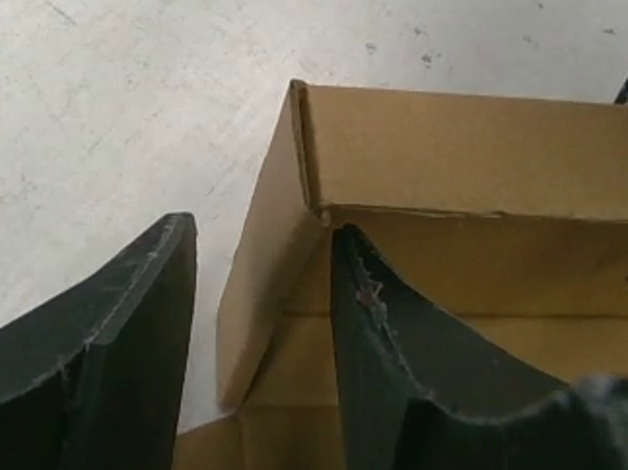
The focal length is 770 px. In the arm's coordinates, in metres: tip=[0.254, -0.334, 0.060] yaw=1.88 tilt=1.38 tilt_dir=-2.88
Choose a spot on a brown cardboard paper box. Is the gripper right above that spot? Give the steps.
Brown cardboard paper box: pixel (516, 208)
Where the gripper would land: (260, 238)
Gap right in the picture ≈ 0.035 m
Gap up in the picture ≈ -0.005 m (measured parallel to the ground, though from here the point appears above the landing spot)
Picture right, in the arm's axes = (cos(yaw), sin(yaw)) = (cos(1.88), sin(1.88)) = (-0.304, 0.953)
Picture up, in the arm's axes = (-sin(yaw), cos(yaw)) = (-0.953, -0.304)
Move = gap right × picture right + gap up × picture up = 0.035 × (-0.304, 0.953) + (-0.005) × (-0.953, -0.304) = (-0.006, 0.035) m
Target = tip + move = (0.254, -0.334) + (-0.006, 0.035) = (0.248, -0.299) m
Length of the move = √((-0.006)² + 0.035²) = 0.036 m
Lined up (within 0.02 m)? 0.036 ≥ 0.02, so no
